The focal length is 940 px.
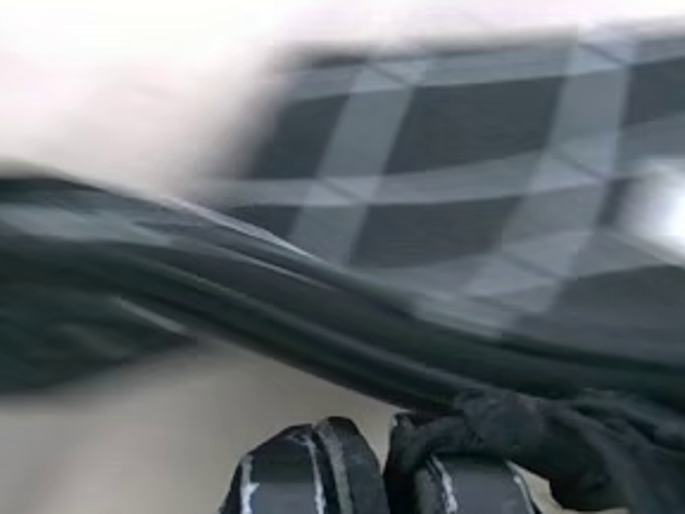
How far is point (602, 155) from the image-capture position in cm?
18.1

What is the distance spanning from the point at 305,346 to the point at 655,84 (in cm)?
12.2

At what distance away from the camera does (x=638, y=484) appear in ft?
0.262

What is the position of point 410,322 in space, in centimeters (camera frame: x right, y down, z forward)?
(0.7, 0.7, 9.8)

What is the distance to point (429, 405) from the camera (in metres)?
0.096

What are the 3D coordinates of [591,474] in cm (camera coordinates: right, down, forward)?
(2.2, 1.9, 8.4)

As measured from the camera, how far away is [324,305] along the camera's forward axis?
0.101 meters

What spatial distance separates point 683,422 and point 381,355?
29 millimetres

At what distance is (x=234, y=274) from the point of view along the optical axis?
0.105m

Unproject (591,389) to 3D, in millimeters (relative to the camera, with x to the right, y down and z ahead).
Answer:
(24, 13, 93)

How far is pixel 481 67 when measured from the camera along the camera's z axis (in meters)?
0.215

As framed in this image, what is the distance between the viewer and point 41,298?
12.1cm

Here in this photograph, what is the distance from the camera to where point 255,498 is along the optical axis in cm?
7.2

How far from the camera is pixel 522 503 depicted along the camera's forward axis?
7.4 cm
